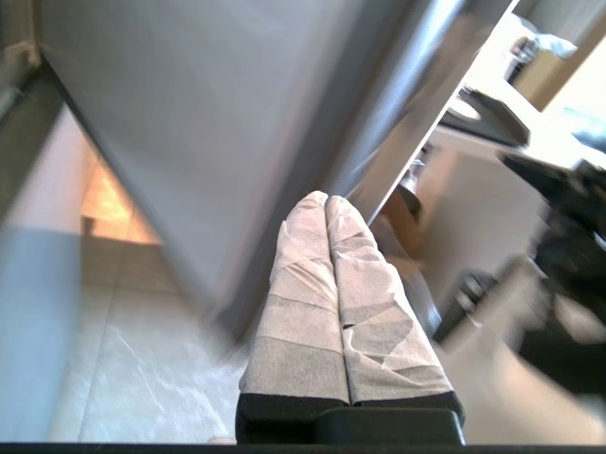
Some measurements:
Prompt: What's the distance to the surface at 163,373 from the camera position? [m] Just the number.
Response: 1.166

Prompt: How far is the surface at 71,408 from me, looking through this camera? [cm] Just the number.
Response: 100.6

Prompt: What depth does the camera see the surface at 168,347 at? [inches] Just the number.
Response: 48.4

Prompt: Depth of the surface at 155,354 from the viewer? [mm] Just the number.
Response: 1198

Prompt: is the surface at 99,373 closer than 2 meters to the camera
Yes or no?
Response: yes

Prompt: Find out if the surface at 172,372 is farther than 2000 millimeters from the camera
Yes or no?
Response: no

